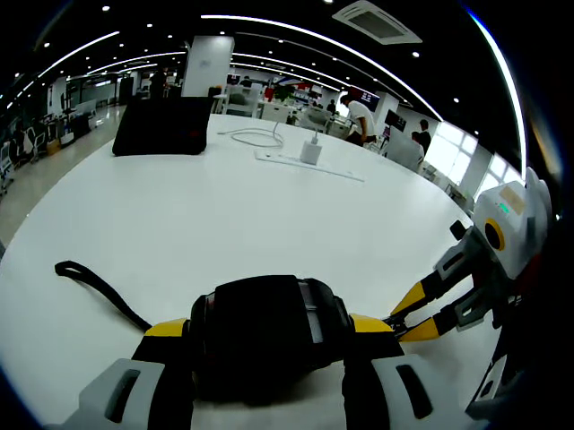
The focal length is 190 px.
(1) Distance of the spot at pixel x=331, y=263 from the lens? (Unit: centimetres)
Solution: Its depth is about 21 centimetres.
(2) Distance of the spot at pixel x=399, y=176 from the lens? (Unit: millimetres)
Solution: I'd say 733 millimetres.
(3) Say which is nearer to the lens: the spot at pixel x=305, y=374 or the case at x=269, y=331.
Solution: the case at x=269, y=331
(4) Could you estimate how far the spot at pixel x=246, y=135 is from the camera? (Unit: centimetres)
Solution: Maybe 53 centimetres.
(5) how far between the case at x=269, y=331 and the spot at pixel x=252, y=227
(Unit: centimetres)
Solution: That's roughly 17 centimetres.
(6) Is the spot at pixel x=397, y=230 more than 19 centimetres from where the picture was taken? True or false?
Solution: True
